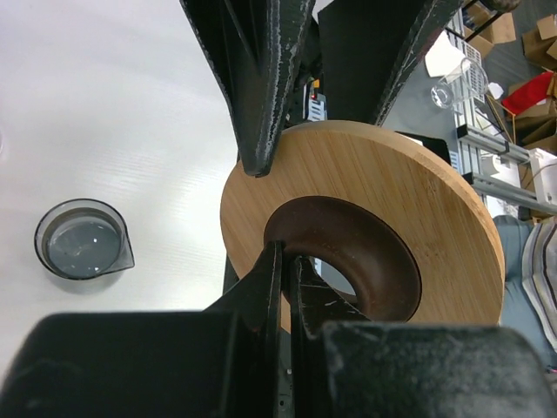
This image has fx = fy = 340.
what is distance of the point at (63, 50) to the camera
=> 44.3 centimeters
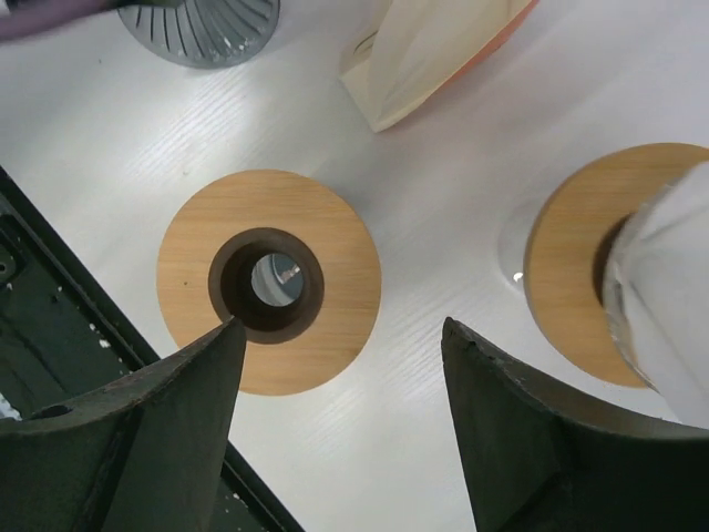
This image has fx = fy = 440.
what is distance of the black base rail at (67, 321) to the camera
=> 38.9 centimeters
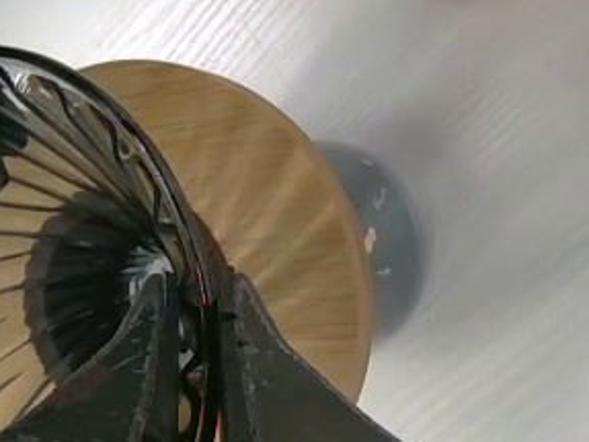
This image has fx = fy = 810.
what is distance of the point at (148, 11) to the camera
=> 34.8 centimeters
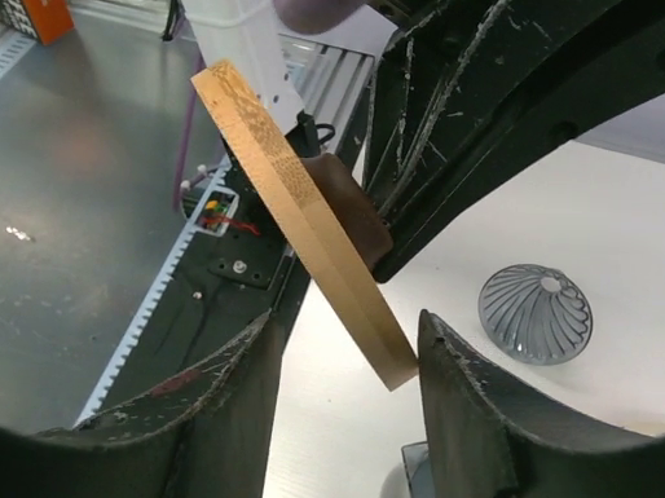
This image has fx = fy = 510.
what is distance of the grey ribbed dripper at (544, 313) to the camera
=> 51.8 centimeters
